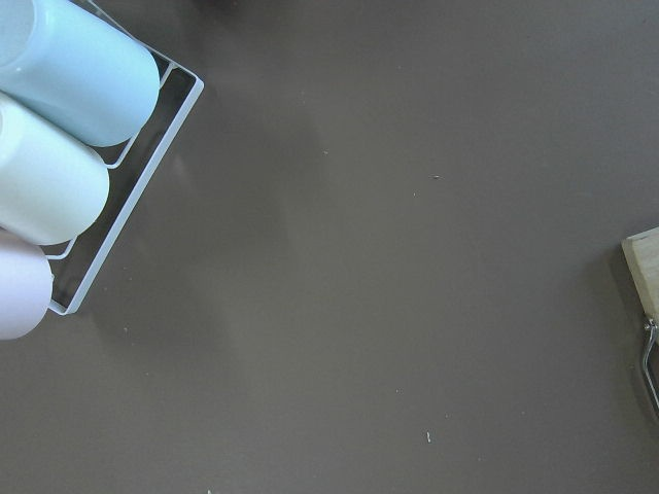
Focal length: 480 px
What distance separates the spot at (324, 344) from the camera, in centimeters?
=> 38.8 cm
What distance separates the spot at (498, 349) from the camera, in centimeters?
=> 37.6 cm
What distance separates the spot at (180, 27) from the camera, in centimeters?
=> 39.6 cm
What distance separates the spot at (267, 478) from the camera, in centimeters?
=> 39.3 cm
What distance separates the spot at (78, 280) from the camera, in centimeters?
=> 40.5 cm
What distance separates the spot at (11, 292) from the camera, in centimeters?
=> 29.6 cm
